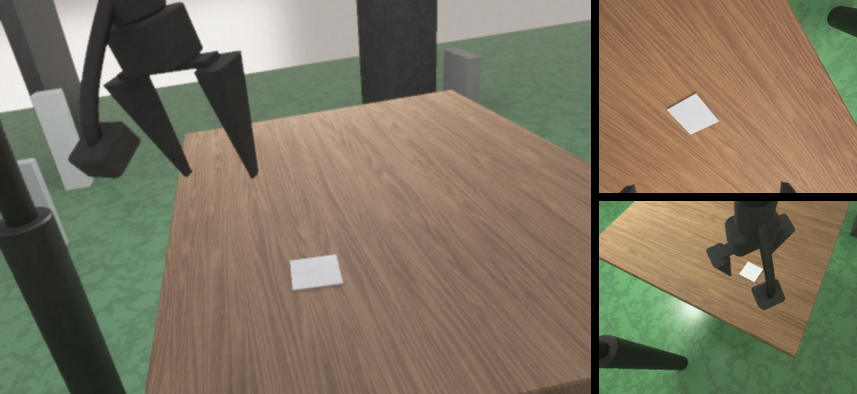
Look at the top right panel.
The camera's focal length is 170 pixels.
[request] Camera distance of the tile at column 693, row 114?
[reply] 10.6 inches.
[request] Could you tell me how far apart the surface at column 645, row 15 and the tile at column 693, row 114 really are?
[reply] 5.7 inches.
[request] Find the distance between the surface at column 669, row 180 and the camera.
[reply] 14.7 inches.
